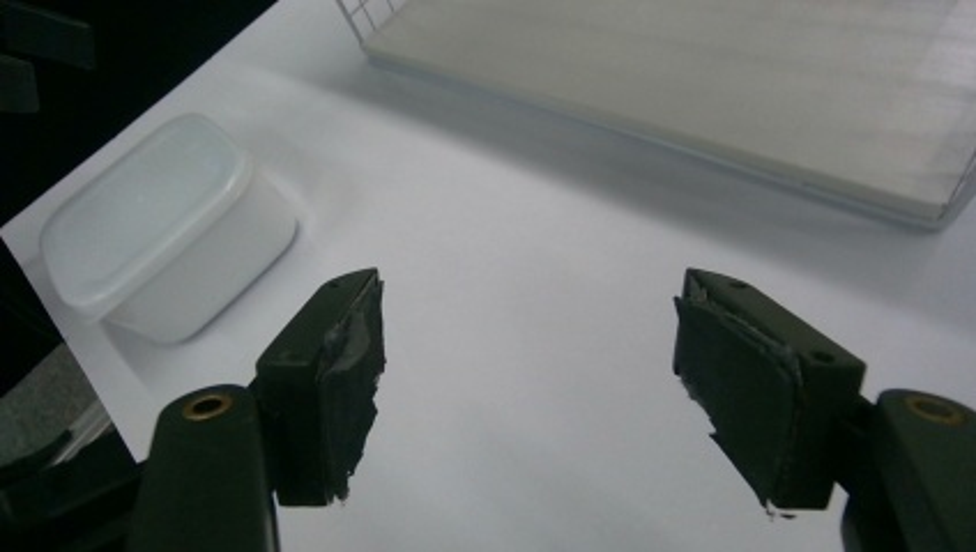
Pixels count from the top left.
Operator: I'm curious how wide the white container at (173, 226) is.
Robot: about 0.116 metres
